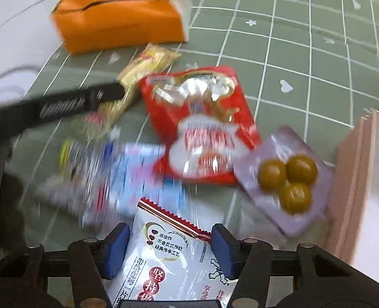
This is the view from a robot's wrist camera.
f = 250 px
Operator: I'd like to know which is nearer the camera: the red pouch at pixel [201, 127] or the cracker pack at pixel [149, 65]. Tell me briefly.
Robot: Closer: the red pouch
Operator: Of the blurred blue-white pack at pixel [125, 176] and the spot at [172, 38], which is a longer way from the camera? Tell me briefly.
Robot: I think the spot at [172, 38].
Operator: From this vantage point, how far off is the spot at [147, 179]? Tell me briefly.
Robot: It's about 8.4 inches away.
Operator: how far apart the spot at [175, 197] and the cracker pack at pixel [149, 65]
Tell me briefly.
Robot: Looks like 5.7 inches.
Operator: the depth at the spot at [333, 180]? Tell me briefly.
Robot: Close to 7.7 inches.
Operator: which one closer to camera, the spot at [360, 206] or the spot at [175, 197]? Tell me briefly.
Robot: The nearer one is the spot at [360, 206].
